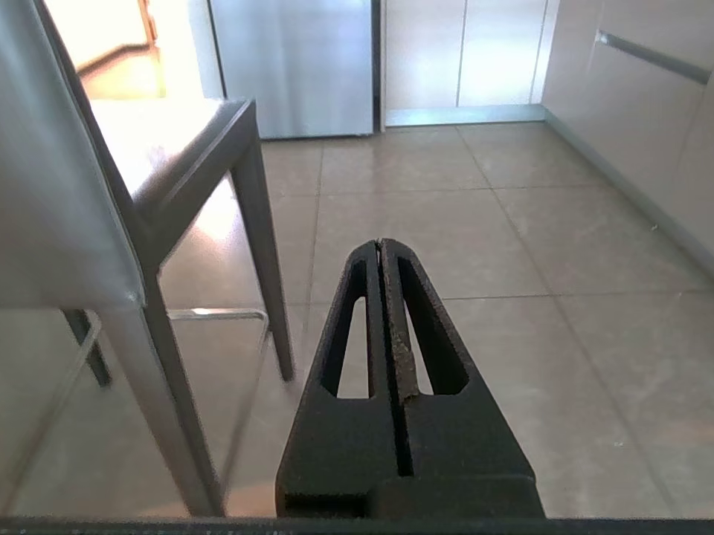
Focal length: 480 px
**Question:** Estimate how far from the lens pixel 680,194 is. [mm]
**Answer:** 1260

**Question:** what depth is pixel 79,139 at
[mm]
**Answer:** 285

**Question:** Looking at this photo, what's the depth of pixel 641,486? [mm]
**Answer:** 785

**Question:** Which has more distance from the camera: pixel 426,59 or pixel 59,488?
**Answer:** pixel 426,59

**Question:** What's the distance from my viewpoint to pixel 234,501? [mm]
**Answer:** 780

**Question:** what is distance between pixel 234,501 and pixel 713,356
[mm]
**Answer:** 995

